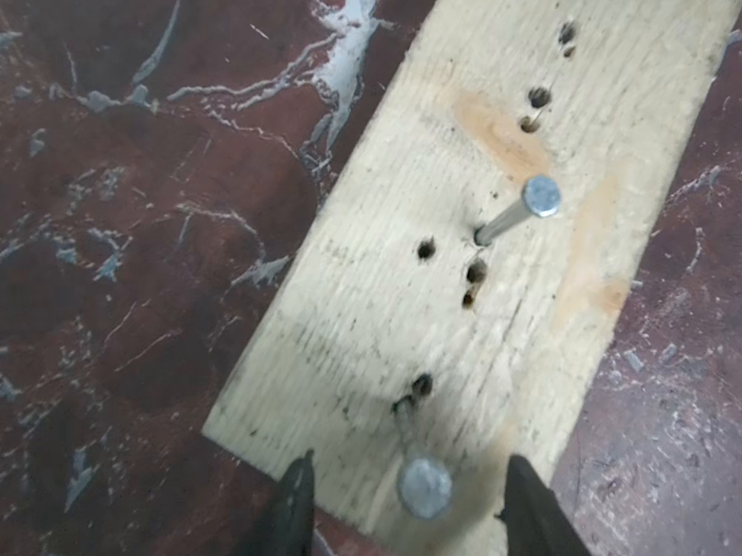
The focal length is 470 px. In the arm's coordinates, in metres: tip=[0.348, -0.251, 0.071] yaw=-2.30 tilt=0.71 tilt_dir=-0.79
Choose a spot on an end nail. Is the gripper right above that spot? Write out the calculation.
End nail: pixel (425, 488)
Where the gripper would land: (408, 476)
Gap right in the image ≈ 0.001 m
Gap up in the image ≈ 0.005 m, after correcting for the viewing angle (in raw pixels, the point is below the landing spot)
Image right, in the arm's axes = (cos(yaw), sin(yaw)) = (cos(-2.30), sin(-2.30)) = (-0.666, -0.746)
Image up, in the arm's axes = (-sin(yaw), cos(yaw)) = (0.746, -0.666)
Move = gap right × image right + gap up × image up = 0.001 × (-0.666, -0.746) + 0.005 × (0.746, -0.666) = (0.003, -0.004) m
Target = tip + move = (0.348, -0.251) + (0.003, -0.004) = (0.351, -0.255) m
Distance to move = √(0.003² + (-0.004)²) = 0.005 m
Lined up (within 0.02 m)? 0.005 < 0.02, so yes
